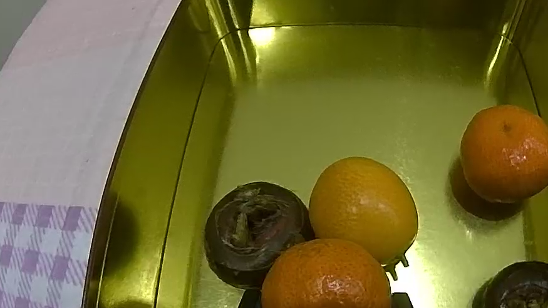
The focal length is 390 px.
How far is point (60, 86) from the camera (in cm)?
20.7
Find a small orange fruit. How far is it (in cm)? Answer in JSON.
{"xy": [327, 295], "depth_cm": 9.9}
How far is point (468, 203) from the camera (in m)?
0.15
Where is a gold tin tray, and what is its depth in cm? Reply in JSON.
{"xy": [285, 66], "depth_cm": 18.8}
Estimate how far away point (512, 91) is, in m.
0.17
